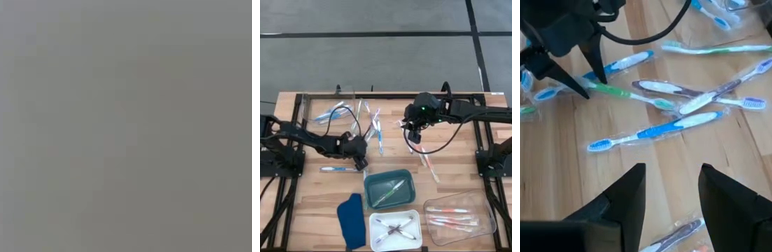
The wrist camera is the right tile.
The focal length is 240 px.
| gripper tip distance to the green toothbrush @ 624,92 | 246 mm |
